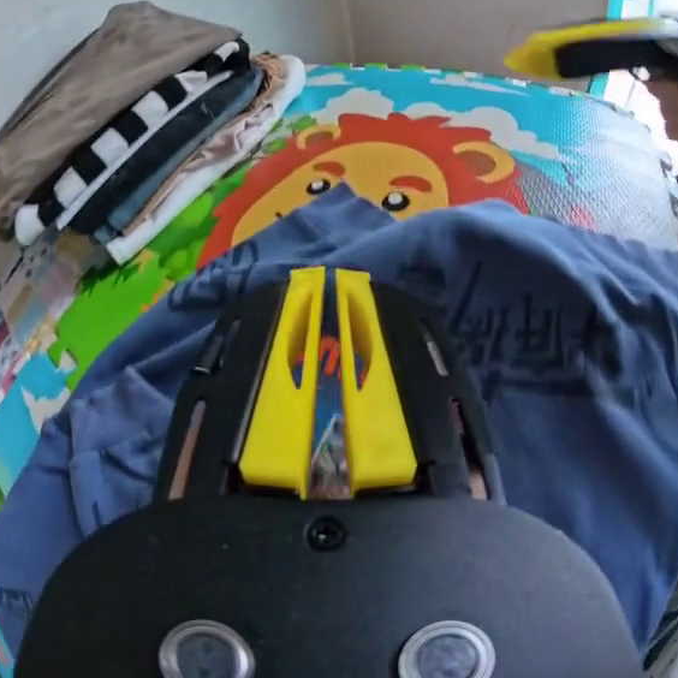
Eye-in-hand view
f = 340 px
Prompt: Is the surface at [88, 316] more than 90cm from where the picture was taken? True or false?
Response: false

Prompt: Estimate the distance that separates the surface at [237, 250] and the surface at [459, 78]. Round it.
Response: 49cm

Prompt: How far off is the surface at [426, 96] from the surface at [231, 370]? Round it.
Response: 56cm

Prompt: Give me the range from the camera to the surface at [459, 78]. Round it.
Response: 45cm

